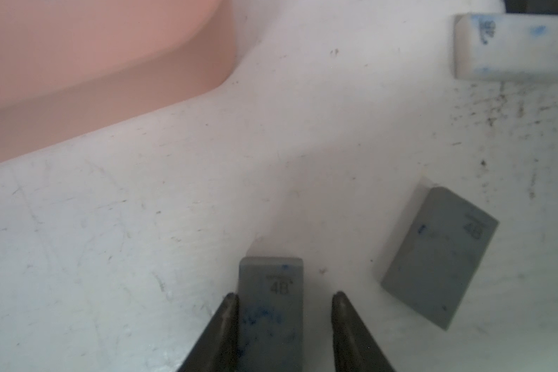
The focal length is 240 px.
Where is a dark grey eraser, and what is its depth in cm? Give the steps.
Position in the image: (434, 266)
Opposite edges: (412, 308), (468, 201)
Size in pixels = √((468 − 412)² + (308 − 201)²) = 121 px
Actual size ≈ 4.4 cm
Distance = focal length × actual size / size in pixels = 240 × 4.4 / 121 = 8.7 cm
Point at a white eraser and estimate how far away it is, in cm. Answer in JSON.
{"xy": [507, 47], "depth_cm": 9.9}
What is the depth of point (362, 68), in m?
0.108
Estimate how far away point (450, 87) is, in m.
0.107
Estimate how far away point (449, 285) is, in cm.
9.0
